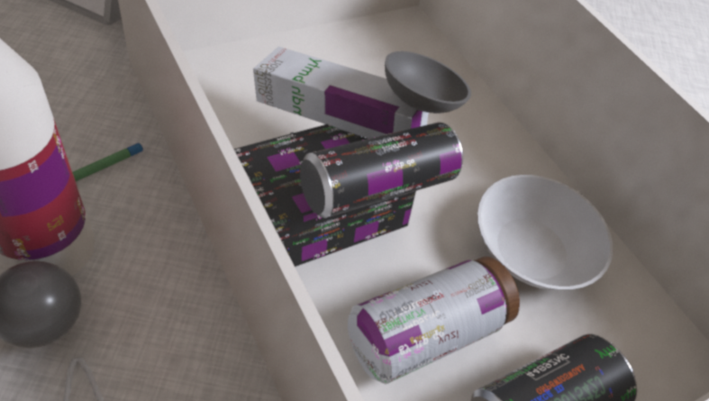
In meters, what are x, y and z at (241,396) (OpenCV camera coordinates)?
(-0.090, 0.157, 0.488)

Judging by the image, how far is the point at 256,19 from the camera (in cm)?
73.6

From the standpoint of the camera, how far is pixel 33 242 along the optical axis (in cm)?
47.5

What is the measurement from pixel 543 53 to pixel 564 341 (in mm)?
309

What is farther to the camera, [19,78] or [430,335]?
[430,335]

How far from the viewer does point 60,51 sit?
695mm

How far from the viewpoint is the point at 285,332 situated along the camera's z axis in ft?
1.342

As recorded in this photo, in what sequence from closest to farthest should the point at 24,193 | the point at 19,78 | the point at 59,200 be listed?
the point at 19,78 → the point at 24,193 → the point at 59,200

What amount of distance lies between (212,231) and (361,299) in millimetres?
148

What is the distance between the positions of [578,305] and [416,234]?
0.557ft

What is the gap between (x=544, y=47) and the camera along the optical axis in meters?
0.661

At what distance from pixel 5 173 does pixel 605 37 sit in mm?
525

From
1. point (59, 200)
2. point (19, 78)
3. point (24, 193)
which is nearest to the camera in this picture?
point (19, 78)

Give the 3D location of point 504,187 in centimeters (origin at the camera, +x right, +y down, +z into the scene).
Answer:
(15.2, -1.3, 62.0)

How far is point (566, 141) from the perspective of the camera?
67.2 cm

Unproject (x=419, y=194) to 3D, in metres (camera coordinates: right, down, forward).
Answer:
(0.068, -0.007, 0.640)

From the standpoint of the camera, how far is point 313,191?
0.485 m

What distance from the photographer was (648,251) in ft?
2.017

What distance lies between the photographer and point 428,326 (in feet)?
1.561

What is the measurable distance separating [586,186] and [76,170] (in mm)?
527

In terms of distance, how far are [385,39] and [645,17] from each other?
0.428 meters
